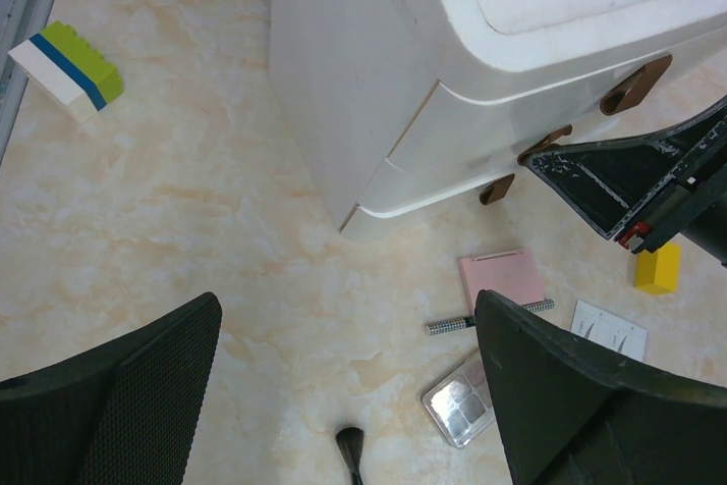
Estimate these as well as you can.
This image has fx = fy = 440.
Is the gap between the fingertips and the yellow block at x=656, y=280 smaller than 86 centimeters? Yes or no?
Yes
